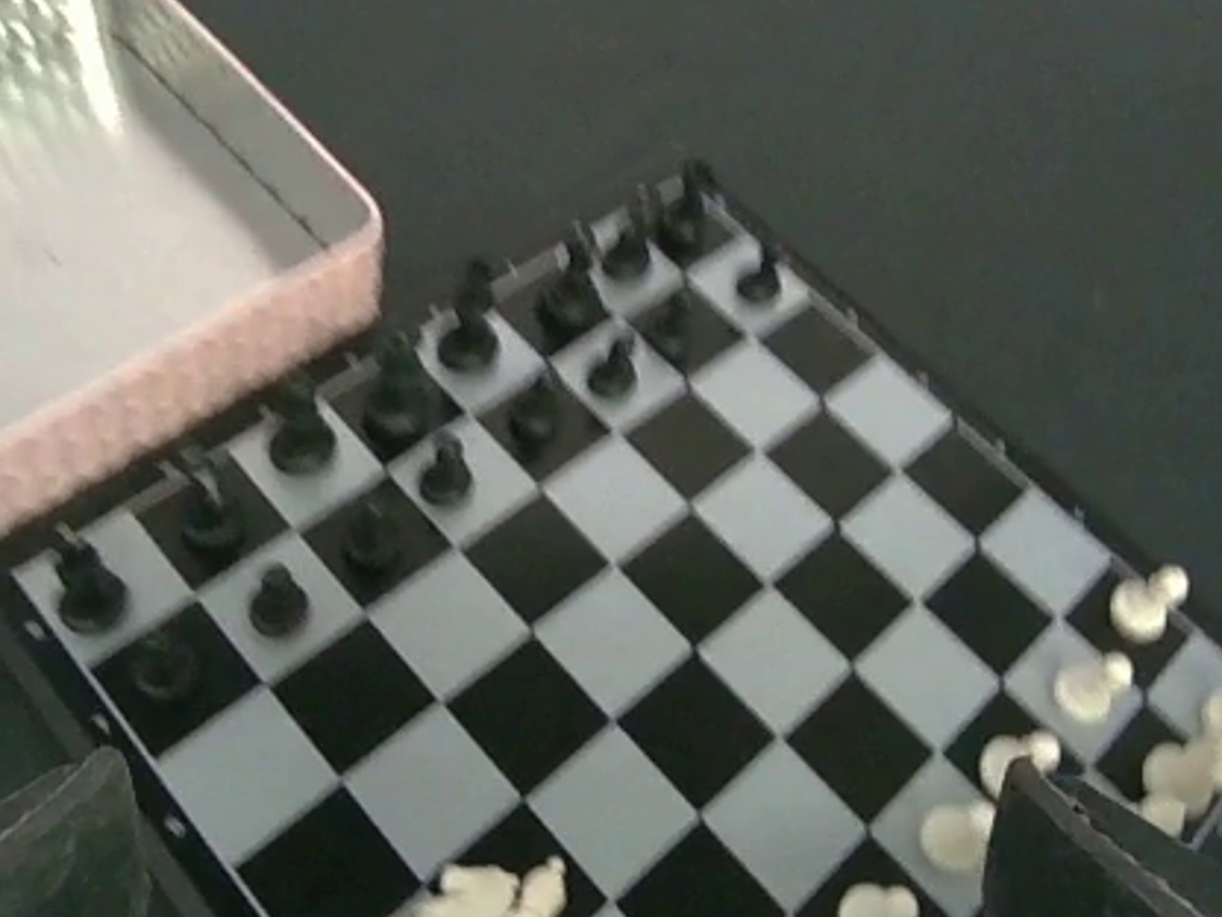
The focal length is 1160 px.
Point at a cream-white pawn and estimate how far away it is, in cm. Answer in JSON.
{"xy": [1141, 603], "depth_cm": 33.9}
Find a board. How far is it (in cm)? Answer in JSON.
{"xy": [718, 633], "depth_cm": 31.9}
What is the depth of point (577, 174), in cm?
42.9
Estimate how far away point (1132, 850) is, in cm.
7.4
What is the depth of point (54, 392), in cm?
34.0
